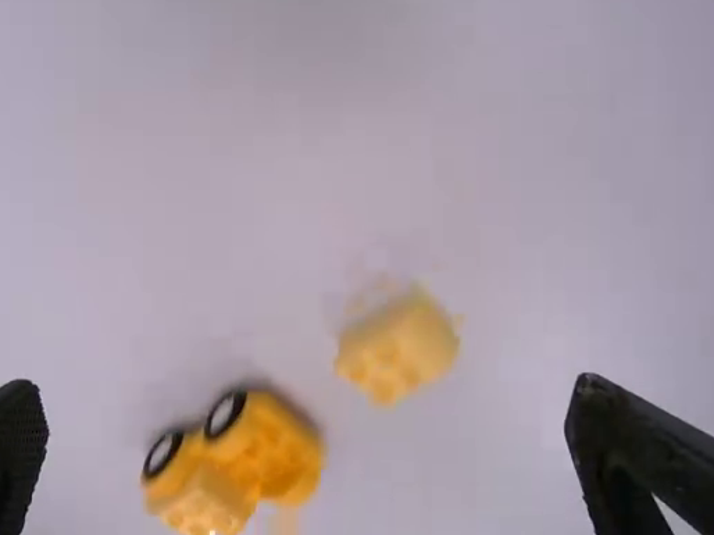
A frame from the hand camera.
1. Need the block's length. A rough figure will do. Answer in a sentence.
Tip to tip, the block measures about 54 mm.
2. Checking: how far is the block at (399,346) from the car at (259,442)? A rough figure will do. Answer in a sentence.
The vector from the block to the car has a length of 88 mm.
3. How wide is the block, so I know how far to open the claw? A rough figure will do. Answer in a sentence.
The block is roughly 39 mm across.
4. Distance of the car from the lens? A rough figure will do. Answer in a sentence.
The distance from the camera to the car is 265 mm.
